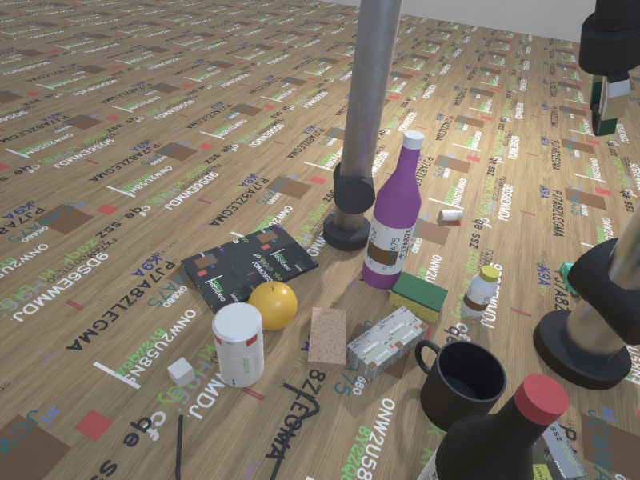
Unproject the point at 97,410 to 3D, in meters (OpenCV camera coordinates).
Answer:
(-0.309, 0.236, 0.537)

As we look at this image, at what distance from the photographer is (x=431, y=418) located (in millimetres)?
552

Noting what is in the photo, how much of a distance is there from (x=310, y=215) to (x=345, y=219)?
0.14m

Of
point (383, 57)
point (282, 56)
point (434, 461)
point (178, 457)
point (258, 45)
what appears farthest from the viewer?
point (258, 45)

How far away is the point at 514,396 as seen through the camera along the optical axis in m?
0.28

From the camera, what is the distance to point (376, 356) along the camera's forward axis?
589 millimetres

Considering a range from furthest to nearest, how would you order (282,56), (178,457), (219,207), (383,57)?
(282,56) > (219,207) > (383,57) > (178,457)

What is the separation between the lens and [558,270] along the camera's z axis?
2.682ft

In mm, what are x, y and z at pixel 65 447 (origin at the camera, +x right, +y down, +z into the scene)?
(-328, 267, 498)

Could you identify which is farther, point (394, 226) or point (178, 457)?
point (394, 226)

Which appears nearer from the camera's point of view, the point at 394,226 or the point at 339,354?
the point at 339,354

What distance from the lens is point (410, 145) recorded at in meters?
0.58

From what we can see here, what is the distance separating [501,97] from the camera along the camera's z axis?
1.63 meters

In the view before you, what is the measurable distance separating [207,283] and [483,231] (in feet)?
2.07

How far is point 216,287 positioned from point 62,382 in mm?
264

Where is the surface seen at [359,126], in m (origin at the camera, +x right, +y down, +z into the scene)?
(0.068, -0.194, 0.664)

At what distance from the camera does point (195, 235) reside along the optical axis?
2.719 feet

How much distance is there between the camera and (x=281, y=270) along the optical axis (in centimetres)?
75.3

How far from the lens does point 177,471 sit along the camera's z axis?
1.577 ft

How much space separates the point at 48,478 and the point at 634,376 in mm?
865

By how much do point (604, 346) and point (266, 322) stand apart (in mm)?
517

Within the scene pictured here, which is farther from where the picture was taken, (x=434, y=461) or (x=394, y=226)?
(x=394, y=226)

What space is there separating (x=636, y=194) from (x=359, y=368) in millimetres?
1015
